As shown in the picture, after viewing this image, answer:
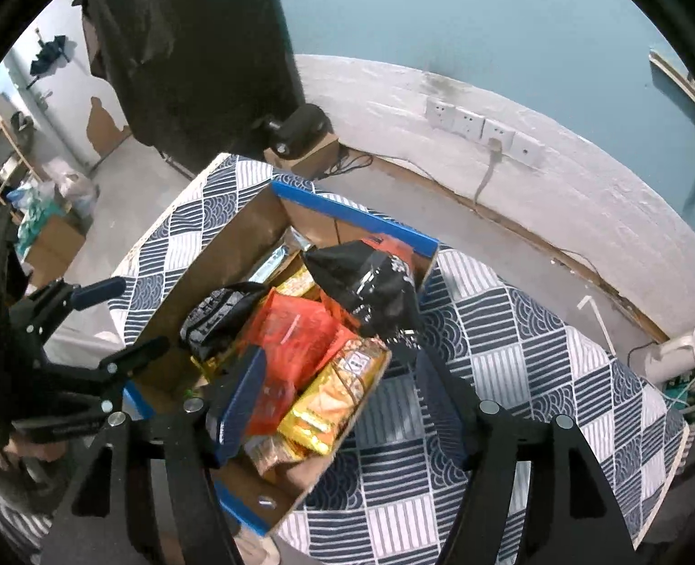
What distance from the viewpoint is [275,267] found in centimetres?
35.5

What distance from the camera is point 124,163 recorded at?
142.5cm

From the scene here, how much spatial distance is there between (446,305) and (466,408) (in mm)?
269

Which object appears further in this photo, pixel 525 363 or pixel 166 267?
pixel 166 267

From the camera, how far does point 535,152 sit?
1.783ft

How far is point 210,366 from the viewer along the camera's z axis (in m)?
0.27

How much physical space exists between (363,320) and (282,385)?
0.09m

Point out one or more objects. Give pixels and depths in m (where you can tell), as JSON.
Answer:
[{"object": "orange-and-black bag", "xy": [370, 287], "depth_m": 0.191}, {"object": "small carton", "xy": [314, 159], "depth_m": 0.930}, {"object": "white cylinder", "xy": [678, 350]}]

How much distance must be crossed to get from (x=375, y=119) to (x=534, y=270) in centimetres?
69.7

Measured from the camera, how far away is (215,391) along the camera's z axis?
0.260 feet

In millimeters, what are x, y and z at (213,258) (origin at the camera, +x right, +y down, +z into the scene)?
(-155, -28, 299)

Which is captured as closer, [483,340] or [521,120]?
[483,340]

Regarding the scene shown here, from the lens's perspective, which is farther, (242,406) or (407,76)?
(407,76)

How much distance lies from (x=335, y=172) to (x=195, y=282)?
32.56 inches

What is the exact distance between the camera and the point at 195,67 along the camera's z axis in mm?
526

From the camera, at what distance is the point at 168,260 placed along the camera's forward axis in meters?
0.43

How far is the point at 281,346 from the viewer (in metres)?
0.24

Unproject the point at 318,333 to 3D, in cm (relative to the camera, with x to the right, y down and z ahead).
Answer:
(-2.6, 4.7, 25.0)
